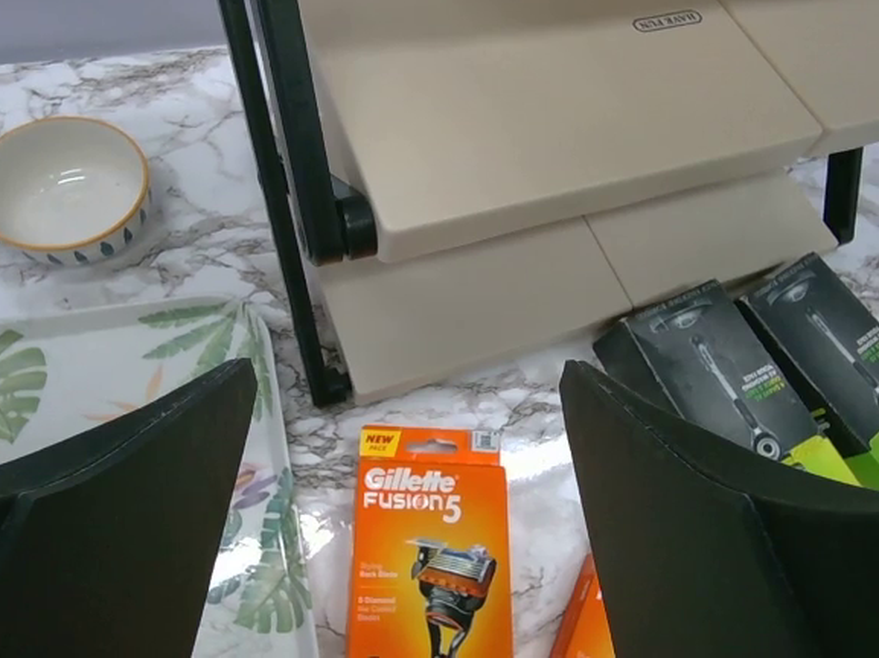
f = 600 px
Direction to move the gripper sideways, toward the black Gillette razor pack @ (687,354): right.
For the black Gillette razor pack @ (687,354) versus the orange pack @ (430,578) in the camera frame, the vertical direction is up.
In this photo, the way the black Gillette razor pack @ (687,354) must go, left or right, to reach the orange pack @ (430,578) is left.
